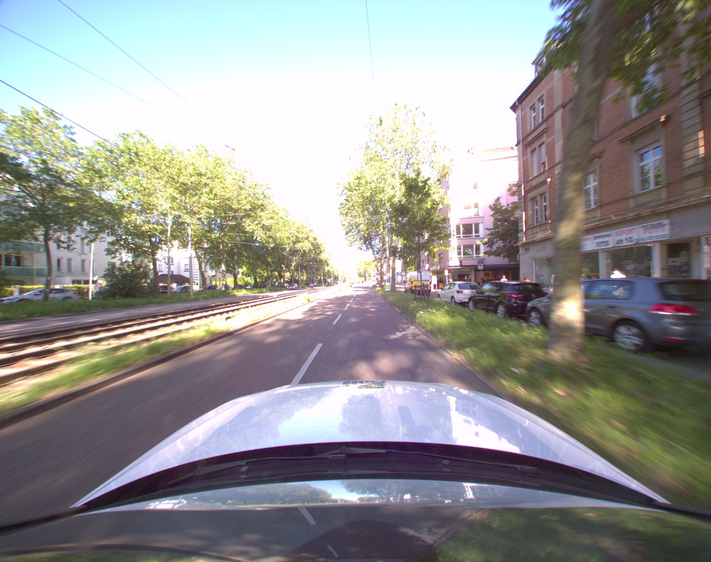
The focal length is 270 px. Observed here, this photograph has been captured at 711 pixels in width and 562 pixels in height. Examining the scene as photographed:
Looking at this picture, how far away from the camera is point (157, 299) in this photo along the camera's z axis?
24608 mm

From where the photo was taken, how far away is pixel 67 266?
119 ft

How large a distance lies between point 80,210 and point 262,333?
23.9 meters

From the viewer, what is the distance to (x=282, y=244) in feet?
180

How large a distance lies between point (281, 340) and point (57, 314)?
18355mm

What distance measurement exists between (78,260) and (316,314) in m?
45.4

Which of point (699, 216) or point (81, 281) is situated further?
point (81, 281)

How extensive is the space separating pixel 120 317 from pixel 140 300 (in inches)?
511

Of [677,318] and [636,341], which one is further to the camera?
[636,341]

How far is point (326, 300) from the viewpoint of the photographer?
21504mm

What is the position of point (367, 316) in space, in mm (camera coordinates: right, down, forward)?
(326, 1573, 11463)

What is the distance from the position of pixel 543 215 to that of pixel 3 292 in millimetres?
36000

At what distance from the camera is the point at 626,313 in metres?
5.09

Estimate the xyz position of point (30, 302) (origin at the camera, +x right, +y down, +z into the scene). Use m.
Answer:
(-21.63, 1.51, 17.43)

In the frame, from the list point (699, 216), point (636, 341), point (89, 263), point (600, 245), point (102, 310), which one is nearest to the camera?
point (636, 341)

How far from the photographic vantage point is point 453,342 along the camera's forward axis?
5.78m

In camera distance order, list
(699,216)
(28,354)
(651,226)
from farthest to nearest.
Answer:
(651,226) → (699,216) → (28,354)

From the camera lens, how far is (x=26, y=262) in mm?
31654

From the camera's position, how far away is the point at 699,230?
10250 mm

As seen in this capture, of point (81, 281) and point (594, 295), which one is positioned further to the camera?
point (81, 281)

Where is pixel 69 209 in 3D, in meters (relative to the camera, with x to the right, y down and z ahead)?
(-22.56, -5.38, 20.65)

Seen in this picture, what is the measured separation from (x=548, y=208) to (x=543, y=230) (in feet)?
4.93

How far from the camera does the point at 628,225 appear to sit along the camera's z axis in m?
13.0
